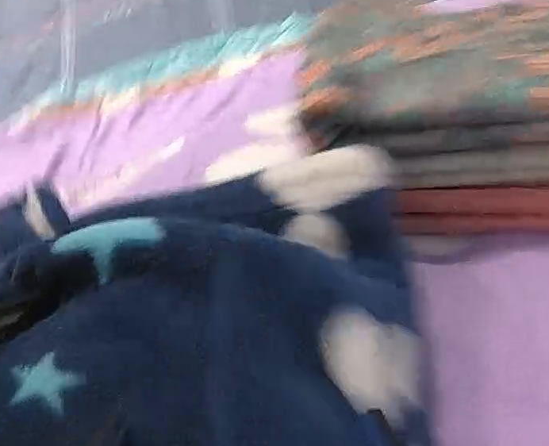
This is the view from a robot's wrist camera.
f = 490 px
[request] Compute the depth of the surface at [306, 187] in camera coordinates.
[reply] That's 7.7 inches.
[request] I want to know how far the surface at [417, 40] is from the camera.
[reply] It's roughly 9.9 inches from the lens.
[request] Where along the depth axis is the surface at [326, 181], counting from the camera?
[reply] Somewhere near 7.6 inches.
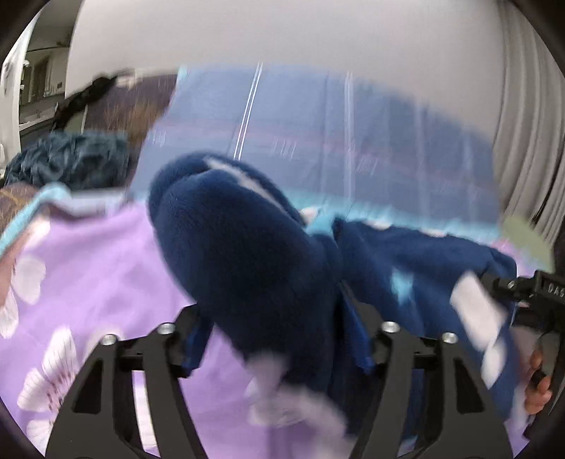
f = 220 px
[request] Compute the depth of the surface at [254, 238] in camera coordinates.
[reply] That's 3.2 inches.
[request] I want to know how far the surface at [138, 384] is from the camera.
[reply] It's roughly 5.4 inches from the lens.
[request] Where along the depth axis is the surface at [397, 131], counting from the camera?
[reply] Somewhere near 24.2 inches.
